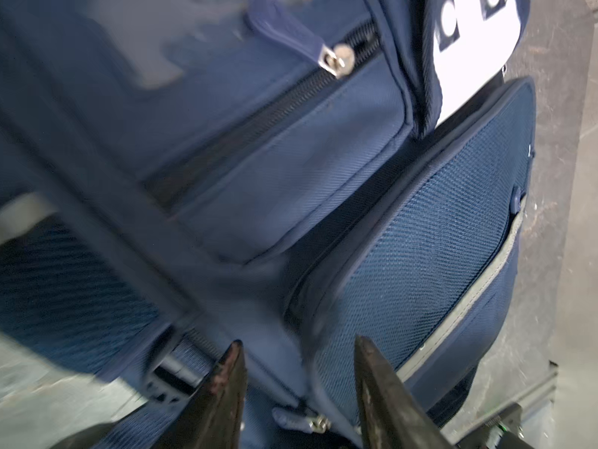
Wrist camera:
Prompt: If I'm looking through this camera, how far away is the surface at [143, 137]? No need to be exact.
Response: The surface at [143, 137] sits about 9 cm away.

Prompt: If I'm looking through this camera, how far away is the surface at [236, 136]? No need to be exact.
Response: The surface at [236, 136] sits about 9 cm away.

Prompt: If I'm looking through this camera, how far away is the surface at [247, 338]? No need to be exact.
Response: The surface at [247, 338] sits about 12 cm away.

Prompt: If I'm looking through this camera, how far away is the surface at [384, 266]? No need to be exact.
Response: The surface at [384, 266] sits about 12 cm away.

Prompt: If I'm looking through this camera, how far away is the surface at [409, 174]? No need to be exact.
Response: The surface at [409, 174] sits about 12 cm away.

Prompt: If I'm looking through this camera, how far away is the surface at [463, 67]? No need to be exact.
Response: The surface at [463, 67] sits about 13 cm away.

